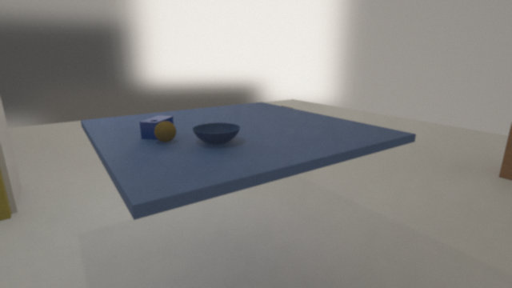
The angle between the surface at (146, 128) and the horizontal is 90°.
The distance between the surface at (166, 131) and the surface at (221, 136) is 17.6 cm.
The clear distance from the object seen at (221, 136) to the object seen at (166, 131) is 5.4 cm.
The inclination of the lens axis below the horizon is 16°.
